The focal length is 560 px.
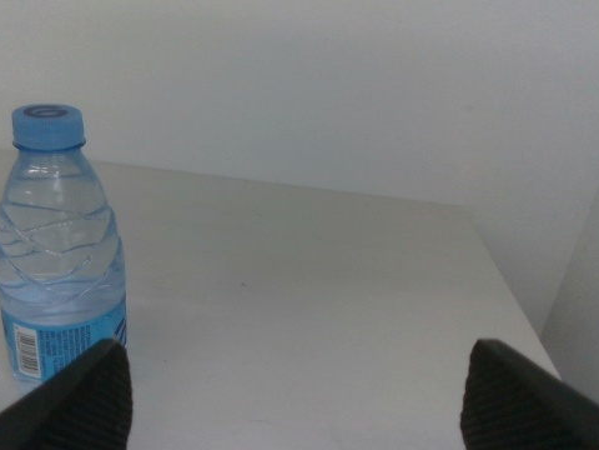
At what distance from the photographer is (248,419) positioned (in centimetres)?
33.1

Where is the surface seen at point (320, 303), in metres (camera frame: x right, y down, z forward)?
(0.016, 0.061, 0.446)

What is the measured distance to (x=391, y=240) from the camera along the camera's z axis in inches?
22.02

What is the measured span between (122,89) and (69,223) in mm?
379

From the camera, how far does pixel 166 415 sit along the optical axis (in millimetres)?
323

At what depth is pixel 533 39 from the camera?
579 millimetres

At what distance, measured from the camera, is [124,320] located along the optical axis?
0.32m

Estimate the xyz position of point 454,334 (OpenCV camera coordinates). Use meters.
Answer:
(0.118, 0.083, 0.437)

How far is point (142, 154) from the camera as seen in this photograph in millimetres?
643

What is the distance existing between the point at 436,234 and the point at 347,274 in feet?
0.46

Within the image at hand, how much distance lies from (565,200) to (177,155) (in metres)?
0.44

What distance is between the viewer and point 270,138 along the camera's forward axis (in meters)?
0.63

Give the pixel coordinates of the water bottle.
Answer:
(60, 250)

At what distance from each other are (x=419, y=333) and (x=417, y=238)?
160 mm

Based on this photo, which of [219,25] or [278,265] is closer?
[278,265]

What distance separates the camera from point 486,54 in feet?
1.92

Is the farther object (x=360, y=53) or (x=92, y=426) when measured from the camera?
(x=360, y=53)

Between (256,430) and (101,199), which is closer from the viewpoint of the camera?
(101,199)
